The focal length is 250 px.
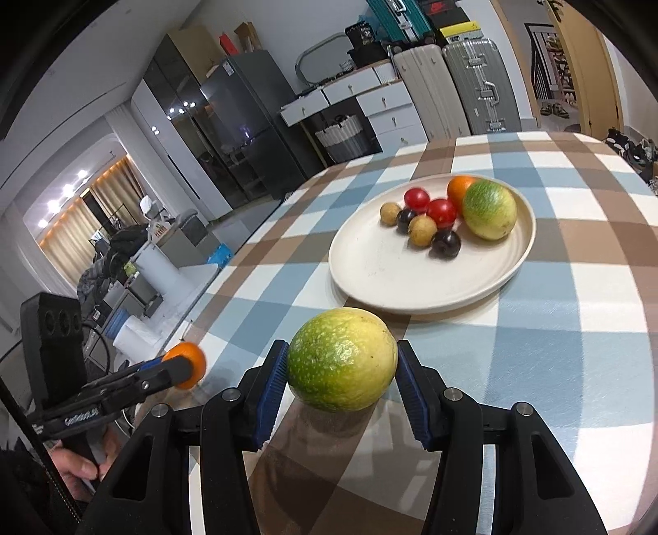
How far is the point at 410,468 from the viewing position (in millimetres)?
120

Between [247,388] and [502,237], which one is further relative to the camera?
[502,237]

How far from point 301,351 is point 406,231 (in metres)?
0.202

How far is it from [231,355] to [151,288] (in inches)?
48.82

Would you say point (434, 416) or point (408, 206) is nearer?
point (434, 416)

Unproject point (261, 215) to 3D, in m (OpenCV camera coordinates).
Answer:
(-0.835, -0.734, 2.502)

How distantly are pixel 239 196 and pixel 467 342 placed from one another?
10.946 feet

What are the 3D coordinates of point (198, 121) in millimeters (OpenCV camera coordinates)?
(-1685, -1938, 2180)

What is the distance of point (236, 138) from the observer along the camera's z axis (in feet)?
6.801

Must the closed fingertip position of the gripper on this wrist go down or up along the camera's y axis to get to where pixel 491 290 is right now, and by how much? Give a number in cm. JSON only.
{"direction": "up", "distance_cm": 3.3}

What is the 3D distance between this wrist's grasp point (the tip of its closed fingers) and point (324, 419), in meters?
0.079

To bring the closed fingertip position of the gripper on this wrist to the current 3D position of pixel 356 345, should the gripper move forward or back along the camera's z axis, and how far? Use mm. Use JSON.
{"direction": "back", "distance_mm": 26}

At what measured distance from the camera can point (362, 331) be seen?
107 mm

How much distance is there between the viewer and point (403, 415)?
146mm

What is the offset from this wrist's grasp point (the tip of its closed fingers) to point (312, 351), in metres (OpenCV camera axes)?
(-0.013, -0.008, -0.023)

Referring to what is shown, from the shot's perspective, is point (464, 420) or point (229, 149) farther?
point (229, 149)

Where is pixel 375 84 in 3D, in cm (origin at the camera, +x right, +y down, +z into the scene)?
(24.0, -136.2, 131.3)

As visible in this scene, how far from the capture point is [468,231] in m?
0.228

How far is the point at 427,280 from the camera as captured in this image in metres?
0.212

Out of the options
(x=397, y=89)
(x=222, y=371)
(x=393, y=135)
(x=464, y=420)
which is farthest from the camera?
(x=393, y=135)

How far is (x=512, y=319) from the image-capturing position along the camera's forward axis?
0.150m

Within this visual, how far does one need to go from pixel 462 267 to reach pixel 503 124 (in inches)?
64.89

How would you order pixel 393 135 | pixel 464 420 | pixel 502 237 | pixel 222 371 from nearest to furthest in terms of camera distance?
1. pixel 464 420
2. pixel 502 237
3. pixel 222 371
4. pixel 393 135

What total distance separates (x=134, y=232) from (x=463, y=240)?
88.28 inches

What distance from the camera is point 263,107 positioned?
66.66 inches

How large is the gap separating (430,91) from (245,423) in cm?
181.7

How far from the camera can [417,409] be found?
76 mm
